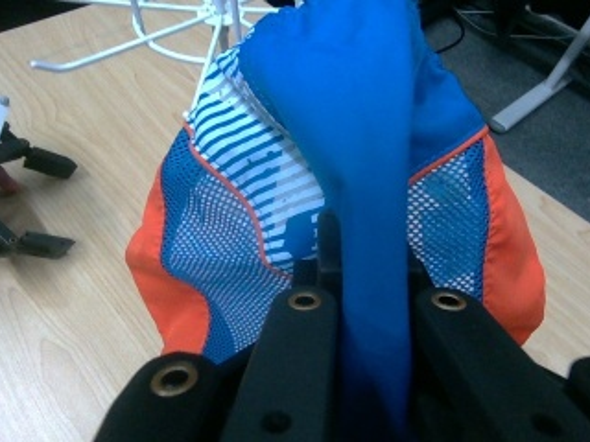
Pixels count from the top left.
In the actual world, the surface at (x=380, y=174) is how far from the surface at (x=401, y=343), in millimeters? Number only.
34
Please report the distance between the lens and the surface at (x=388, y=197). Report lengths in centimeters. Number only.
8.1
